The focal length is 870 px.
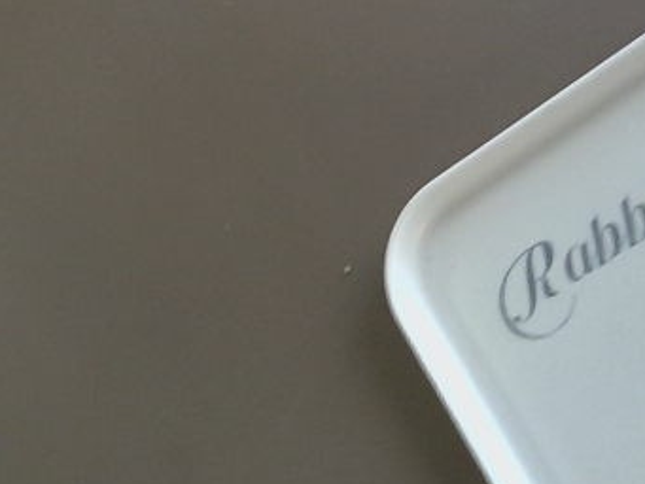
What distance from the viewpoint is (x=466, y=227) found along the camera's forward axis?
301 millimetres

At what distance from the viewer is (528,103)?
29.8 centimetres

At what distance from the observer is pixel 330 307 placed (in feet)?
1.05

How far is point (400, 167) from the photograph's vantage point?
0.31 meters

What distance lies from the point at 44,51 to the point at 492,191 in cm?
20.4

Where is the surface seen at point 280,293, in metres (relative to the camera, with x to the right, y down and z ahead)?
(-0.015, 0.019, 0.329)

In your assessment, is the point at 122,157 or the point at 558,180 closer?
the point at 558,180

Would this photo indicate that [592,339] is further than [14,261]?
No

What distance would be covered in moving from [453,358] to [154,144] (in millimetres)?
147

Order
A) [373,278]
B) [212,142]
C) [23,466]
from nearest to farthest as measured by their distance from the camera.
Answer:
[373,278] → [212,142] → [23,466]

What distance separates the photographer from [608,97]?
0.28m

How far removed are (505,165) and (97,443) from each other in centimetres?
19.2

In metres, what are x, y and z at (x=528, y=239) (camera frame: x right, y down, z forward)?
(0.070, -0.001, 0.293)

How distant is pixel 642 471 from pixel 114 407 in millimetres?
197

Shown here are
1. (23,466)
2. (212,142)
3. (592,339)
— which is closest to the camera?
(592,339)

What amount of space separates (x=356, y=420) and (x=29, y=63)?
0.678 feet

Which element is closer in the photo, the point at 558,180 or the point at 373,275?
the point at 558,180

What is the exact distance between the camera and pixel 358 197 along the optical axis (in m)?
0.32

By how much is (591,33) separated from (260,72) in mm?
125

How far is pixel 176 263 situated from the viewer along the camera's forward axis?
0.35m

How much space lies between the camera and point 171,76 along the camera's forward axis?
0.35 metres

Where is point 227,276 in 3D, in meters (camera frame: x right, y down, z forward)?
(-0.036, 0.013, 0.337)

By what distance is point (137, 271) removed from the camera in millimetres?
352
